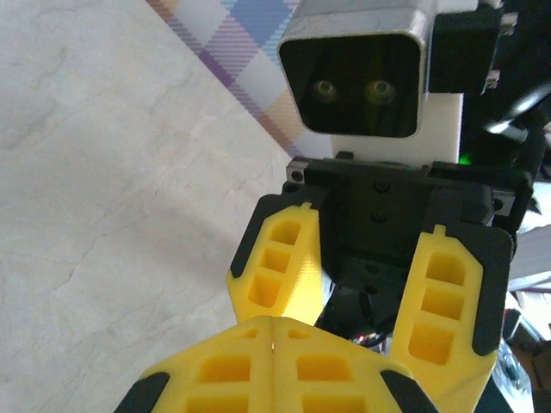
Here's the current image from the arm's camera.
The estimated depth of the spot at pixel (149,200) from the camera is 0.40 metres.
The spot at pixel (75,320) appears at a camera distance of 0.29 metres.
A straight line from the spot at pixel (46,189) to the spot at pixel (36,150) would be 0.05 metres long.
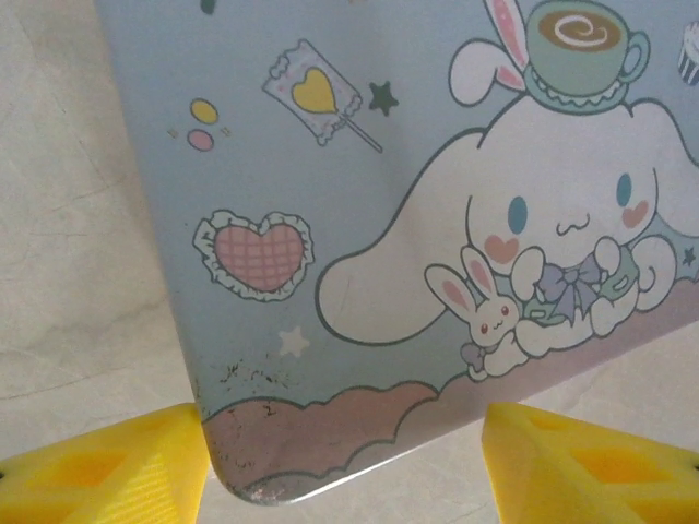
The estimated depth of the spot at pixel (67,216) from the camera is 0.12 metres.
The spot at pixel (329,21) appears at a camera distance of 0.07 metres.
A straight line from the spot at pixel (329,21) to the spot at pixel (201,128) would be 0.03 metres long.
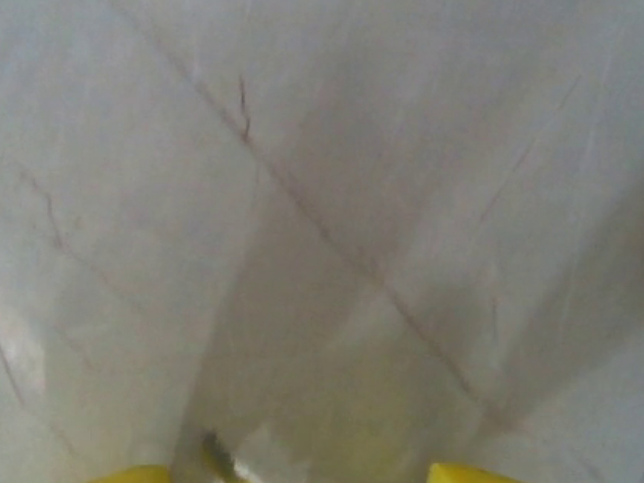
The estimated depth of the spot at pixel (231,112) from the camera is 0.08 metres.
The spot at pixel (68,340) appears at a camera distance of 0.08 metres.
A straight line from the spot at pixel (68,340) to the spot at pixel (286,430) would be 0.04 metres long.
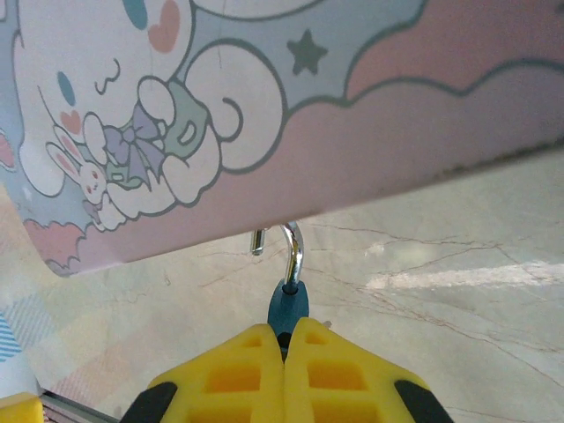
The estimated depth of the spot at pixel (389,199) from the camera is 0.13 metres.
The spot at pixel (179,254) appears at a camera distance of 0.21 metres.
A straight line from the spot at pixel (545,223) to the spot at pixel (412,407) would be 0.08 metres long.
